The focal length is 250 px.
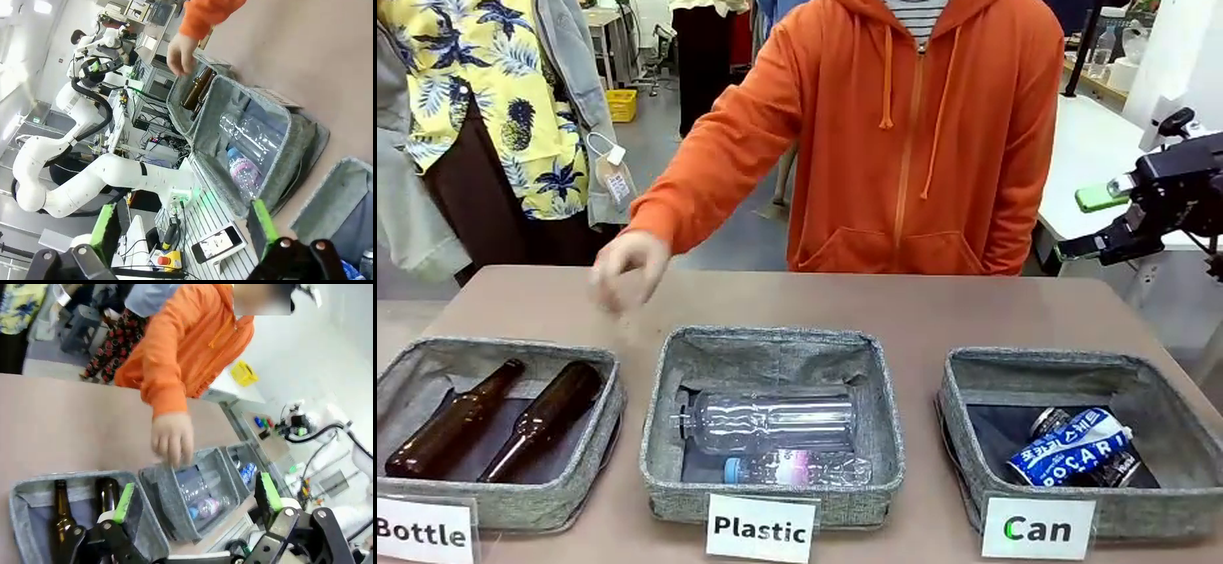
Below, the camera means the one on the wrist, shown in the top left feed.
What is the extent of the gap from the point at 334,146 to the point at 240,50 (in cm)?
46.7

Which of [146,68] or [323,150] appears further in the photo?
[146,68]

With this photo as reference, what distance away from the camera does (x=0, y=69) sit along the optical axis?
260.7 centimetres

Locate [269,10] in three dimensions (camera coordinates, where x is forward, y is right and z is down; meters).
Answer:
(0.636, 0.252, -0.389)

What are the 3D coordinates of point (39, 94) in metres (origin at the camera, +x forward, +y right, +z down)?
(5.008, -3.484, -1.066)

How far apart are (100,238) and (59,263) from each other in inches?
1.02

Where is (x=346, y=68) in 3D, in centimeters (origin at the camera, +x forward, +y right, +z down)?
(38.4, 30.7, -13.5)

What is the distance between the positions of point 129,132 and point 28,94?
346.0 cm

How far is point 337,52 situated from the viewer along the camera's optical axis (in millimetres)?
408

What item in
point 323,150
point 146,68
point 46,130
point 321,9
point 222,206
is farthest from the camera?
point 46,130

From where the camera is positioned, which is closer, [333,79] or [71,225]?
[333,79]

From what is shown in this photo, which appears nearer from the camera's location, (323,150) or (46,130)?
(323,150)

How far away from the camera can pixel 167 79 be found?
268.2 centimetres

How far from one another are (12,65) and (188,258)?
12.232ft

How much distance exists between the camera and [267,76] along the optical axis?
593 millimetres

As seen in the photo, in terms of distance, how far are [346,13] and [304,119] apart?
0.271m

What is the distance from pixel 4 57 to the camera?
257.1cm

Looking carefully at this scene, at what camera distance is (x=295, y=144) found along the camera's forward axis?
1.217 ft

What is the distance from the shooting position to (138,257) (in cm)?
99.5

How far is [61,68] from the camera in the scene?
16.114 feet

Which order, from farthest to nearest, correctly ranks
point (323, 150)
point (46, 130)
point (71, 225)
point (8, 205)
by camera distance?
point (46, 130), point (71, 225), point (8, 205), point (323, 150)

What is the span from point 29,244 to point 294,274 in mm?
3394

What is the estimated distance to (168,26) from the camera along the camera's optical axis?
204.2 centimetres
